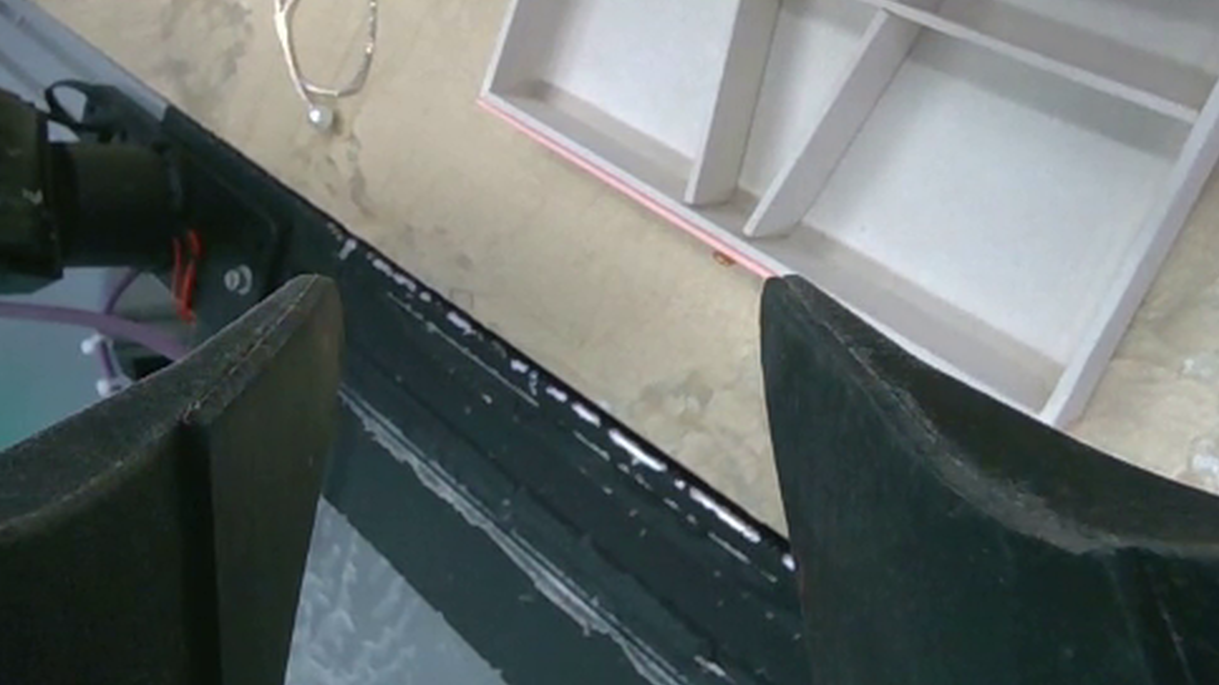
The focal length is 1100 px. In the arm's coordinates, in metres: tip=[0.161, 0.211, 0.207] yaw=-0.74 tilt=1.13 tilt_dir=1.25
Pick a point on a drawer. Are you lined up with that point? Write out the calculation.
Drawer: pixel (890, 41)
Spot straight below the gripper: (1020, 282)
Offset right in the image ≈ -0.026 m
Offset up in the image ≈ 0.067 m
Image right, in the arm's axes = (cos(yaw), sin(yaw)) = (cos(-0.74), sin(-0.74)) = (0.738, -0.674)
Image up, in the arm's axes = (-sin(yaw), cos(yaw)) = (0.674, 0.738)
Move = offset right × image right + offset up × image up = -0.026 × (0.738, -0.674) + 0.067 × (0.674, 0.738) = (0.026, 0.067) m
New position = tip + move = (0.161, 0.211) + (0.026, 0.067) = (0.187, 0.278) m
Length of the move = √(0.026² + 0.067²) = 0.072 m
Lined up (within 0.02 m)? 0.072 ≥ 0.02, so no
